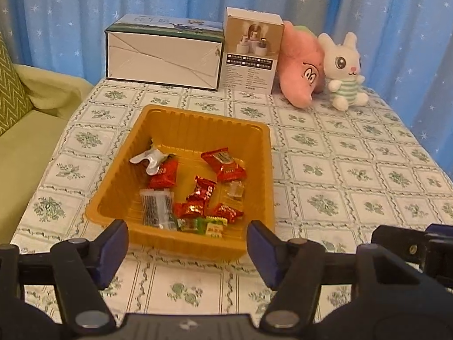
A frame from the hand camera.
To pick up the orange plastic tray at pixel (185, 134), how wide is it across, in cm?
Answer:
Maybe 21.5 centimetres.
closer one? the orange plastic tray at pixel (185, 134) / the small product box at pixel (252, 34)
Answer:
Going with the orange plastic tray.
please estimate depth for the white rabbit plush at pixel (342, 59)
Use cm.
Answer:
Looks like 69.9 centimetres.
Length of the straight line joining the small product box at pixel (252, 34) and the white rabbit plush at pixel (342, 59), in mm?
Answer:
228 millimetres or so.
